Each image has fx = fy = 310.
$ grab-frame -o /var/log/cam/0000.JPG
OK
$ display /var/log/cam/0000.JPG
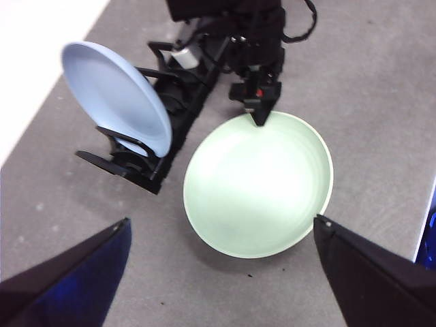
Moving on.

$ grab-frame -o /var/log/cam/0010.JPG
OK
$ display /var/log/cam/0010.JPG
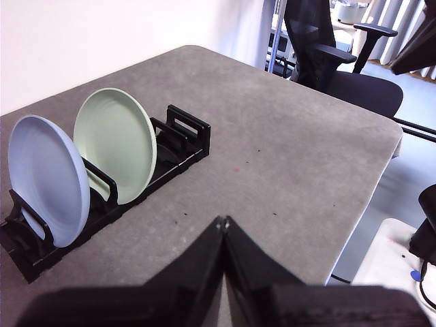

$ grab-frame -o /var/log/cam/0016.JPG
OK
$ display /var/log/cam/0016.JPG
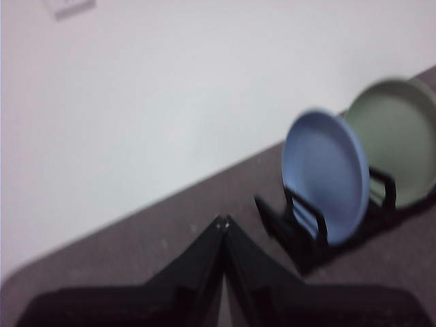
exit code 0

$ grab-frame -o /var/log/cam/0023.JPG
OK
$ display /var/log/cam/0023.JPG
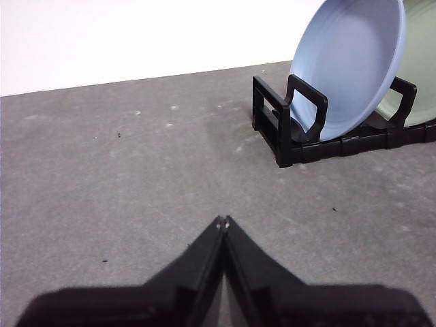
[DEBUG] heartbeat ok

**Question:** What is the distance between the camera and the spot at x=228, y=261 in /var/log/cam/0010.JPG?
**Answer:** Somewhere near 0.106 metres.

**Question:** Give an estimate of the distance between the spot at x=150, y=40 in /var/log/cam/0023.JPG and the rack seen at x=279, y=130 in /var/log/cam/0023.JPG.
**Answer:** Around 0.446 metres, point to point.

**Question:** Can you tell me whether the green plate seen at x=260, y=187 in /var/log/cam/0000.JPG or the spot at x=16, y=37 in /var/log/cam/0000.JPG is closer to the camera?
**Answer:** The closer one is the green plate seen at x=260, y=187 in /var/log/cam/0000.JPG.

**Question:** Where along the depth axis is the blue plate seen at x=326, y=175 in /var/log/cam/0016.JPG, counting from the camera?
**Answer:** Roughly 0.466 metres.

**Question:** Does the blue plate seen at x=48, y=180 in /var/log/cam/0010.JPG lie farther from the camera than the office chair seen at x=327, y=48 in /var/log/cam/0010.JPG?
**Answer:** no

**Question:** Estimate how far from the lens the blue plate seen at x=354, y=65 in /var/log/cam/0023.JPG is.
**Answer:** About 0.381 metres.

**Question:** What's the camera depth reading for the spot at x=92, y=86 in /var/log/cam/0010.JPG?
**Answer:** Approximately 0.864 metres.

